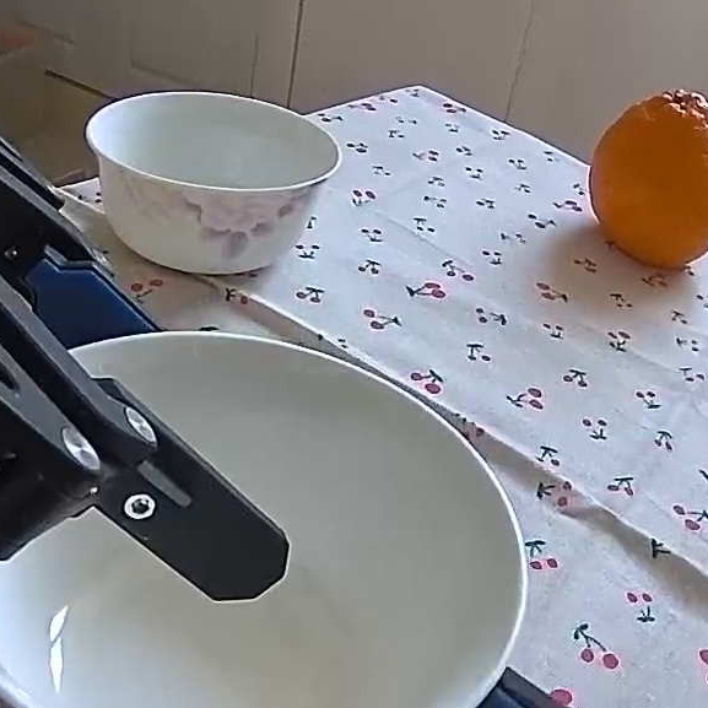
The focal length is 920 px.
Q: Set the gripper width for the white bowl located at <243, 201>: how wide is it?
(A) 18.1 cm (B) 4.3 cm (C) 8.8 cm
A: C
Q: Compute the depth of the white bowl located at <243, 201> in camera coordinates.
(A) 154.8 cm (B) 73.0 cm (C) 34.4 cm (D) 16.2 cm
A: C
